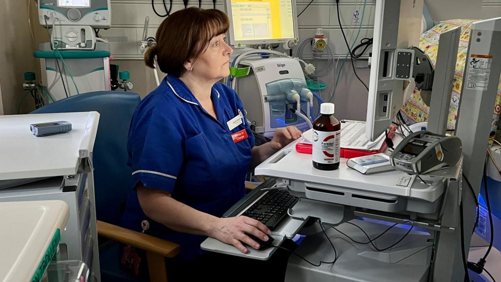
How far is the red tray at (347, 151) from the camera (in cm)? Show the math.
Edges: (297, 152), (394, 136)
Real size ~ 25.0 cm
Apparent size = sqrt((394 - 297)**2 + (152 - 136)**2) = 98 px
Focal length ~ 490 px
Depth = focal length * real size / apparent size = 490 * 25.0 / 98 = 125.0 cm
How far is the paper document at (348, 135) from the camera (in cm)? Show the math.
Edges: (303, 132), (384, 139)
Real size ~ 22.7 cm
Apparent size = sqrt((384 - 303)**2 + (139 - 132)**2) = 81 px
Depth = focal length * real size / apparent size = 490 * 22.7 / 81 = 137.3 cm
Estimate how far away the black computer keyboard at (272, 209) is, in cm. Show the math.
Edges: (241, 214), (297, 199)
Real size ~ 15.6 cm
Apparent size = sqrt((297 - 241)**2 + (214 - 199)**2) = 58 px
Depth = focal length * real size / apparent size = 490 * 15.6 / 58 = 131.8 cm
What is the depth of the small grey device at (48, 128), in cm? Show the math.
Edges: (30, 131), (71, 126)
Real size ~ 10.2 cm
Apparent size = sqrt((71 - 30)**2 + (131 - 126)**2) = 41 px
Depth = focal length * real size / apparent size = 490 * 10.2 / 41 = 121.9 cm
